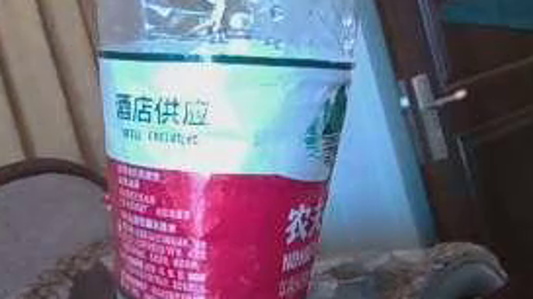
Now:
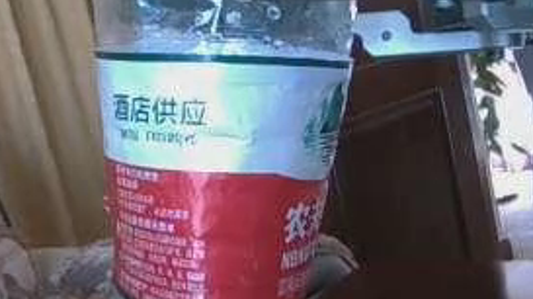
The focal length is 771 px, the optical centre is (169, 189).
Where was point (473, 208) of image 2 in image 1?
out of view
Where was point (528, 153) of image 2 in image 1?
out of view
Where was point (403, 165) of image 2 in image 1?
out of view
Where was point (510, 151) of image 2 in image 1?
out of view
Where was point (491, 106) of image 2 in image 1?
out of view
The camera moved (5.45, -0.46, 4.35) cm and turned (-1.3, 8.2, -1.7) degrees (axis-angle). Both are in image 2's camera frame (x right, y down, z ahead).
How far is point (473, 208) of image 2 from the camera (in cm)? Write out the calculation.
In image 1: out of view, so can't triangulate
Depth ≈ 255.1 cm
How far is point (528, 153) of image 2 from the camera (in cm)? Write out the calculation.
In image 1: out of view, so can't triangulate
Depth ≈ 348.4 cm
